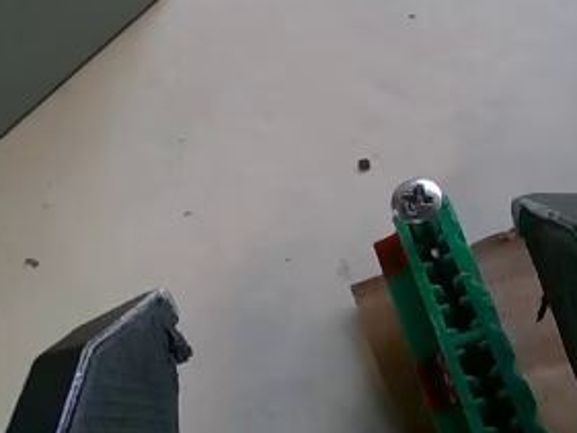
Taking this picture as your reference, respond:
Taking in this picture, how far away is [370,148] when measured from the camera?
5.95 inches

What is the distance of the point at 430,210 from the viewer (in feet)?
0.399

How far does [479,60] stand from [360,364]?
0.190ft

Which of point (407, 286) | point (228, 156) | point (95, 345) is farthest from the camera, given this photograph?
point (228, 156)

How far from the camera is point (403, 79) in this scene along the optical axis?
15.4 centimetres

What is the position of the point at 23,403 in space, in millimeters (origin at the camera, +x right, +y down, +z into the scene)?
(-25, 18, 77)

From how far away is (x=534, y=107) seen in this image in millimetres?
136

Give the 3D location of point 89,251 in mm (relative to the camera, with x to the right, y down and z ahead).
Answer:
(-40, 7, 163)

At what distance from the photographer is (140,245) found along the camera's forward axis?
0.159 m

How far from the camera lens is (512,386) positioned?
0.102 m

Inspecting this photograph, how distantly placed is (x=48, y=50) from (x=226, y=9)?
41 millimetres

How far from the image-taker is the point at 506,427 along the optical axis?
102 mm

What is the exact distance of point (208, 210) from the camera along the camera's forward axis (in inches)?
6.21

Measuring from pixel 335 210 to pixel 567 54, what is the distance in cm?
4.9

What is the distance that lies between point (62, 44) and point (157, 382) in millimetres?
110

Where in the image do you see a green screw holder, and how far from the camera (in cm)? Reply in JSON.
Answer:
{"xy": [479, 376], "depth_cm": 10.8}

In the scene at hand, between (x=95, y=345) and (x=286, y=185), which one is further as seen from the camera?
(x=286, y=185)
